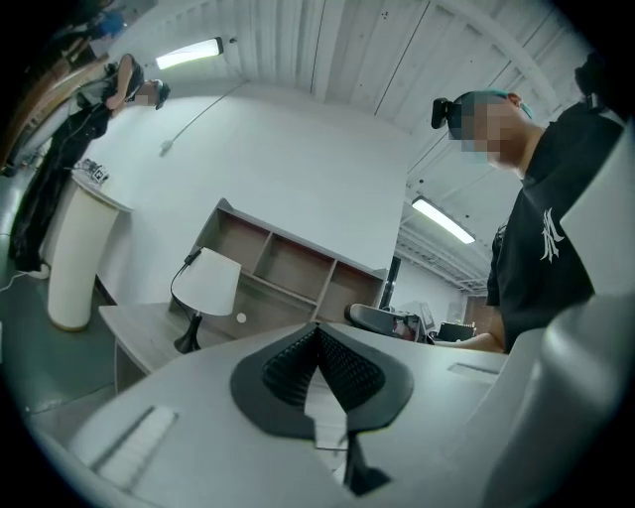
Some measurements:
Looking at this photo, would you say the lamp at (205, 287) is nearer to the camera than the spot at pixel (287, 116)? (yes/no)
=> Yes
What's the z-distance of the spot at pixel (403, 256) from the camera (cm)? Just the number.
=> 349.2
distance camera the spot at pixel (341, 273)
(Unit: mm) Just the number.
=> 729
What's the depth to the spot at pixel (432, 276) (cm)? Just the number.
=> 363.9
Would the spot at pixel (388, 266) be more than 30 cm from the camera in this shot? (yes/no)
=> Yes
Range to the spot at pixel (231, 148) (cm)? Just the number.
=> 84.8
